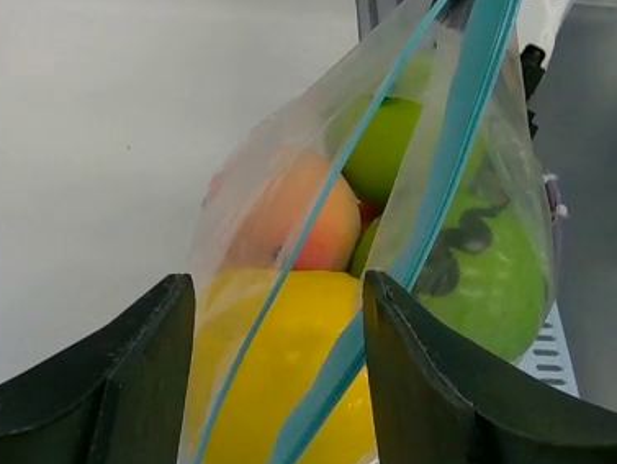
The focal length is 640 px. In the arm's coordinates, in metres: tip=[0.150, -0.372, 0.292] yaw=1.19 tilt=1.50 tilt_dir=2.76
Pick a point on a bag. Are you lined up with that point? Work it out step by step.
Bag: at (272, 410)
Spot straight below the gripper: (264, 381)
Offset right in the picture ~ 0.003 m
Offset up in the picture ~ -0.007 m
Picture right, in the arm's axes = (cos(yaw), sin(yaw)) = (cos(1.19), sin(1.19)) = (0.372, 0.928)
Picture up, in the arm's axes = (-sin(yaw), cos(yaw)) = (-0.928, 0.372)
Move = offset right * picture right + offset up * picture up = 0.003 * (0.372, 0.928) + (-0.007) * (-0.928, 0.372) = (0.008, 0.000) m
New position = tip + move = (0.150, -0.372) + (0.008, 0.000) = (0.158, -0.372) m
Distance to move = sqrt(0.008**2 + 0.000**2) = 0.008 m
Lined up (within 0.02 m)? 0.008 < 0.02, so yes
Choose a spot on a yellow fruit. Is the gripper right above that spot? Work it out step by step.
Yellow fruit: at (316, 304)
Spot straight below the gripper: (264, 381)
Offset right in the picture ~ 0.017 m
Offset up in the picture ~ 0.025 m
Picture right, in the arm's axes = (cos(yaw), sin(yaw)) = (cos(1.19), sin(1.19)) = (0.372, 0.928)
Picture up, in the arm's axes = (-sin(yaw), cos(yaw)) = (-0.928, 0.372)
Move = offset right * picture right + offset up * picture up = 0.017 * (0.372, 0.928) + 0.025 * (-0.928, 0.372) = (-0.017, 0.025) m
New position = tip + move = (0.150, -0.372) + (-0.017, 0.025) = (0.133, -0.347) m
Distance to move = sqrt((-0.017)**2 + 0.025**2) = 0.030 m
Lined up (within 0.02 m)? 0.030 >= 0.02, so no
